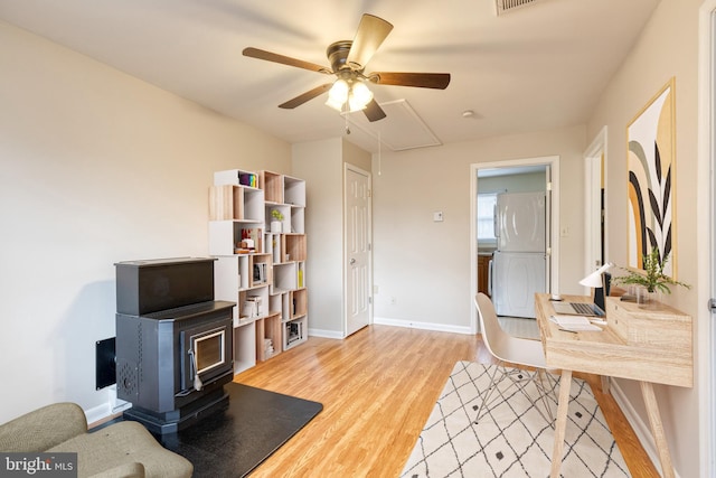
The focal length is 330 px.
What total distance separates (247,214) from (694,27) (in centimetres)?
332

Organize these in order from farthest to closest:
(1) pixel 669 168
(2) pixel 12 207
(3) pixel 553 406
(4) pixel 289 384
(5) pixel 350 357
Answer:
(5) pixel 350 357 → (4) pixel 289 384 → (3) pixel 553 406 → (2) pixel 12 207 → (1) pixel 669 168

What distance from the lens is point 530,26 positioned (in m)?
1.90

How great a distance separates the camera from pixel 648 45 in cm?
186

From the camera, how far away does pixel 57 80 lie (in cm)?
209

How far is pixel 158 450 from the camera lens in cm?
146

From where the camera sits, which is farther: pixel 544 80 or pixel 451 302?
pixel 451 302

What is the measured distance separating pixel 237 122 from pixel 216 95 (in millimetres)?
621

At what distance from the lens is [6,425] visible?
55.2 inches

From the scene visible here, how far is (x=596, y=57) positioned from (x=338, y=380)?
123 inches

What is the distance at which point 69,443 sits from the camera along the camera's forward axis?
1452 millimetres

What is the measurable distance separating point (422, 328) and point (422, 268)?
819 mm

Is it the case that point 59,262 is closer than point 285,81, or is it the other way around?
point 59,262

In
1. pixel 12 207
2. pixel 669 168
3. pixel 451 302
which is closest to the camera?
pixel 669 168

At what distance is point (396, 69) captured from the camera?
2402mm

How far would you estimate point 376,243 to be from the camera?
4.76 meters

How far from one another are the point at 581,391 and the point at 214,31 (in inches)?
144

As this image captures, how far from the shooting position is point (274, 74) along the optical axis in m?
2.45

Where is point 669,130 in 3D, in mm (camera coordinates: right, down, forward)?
(1503, -524, 1579)

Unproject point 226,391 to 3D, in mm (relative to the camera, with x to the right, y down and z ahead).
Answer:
(-1043, 1207, 2596)

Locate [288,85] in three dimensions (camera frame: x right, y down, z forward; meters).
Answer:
(-0.56, -1.23, 2.63)

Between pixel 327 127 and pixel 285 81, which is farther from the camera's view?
pixel 327 127

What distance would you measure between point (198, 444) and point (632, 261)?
9.63 feet
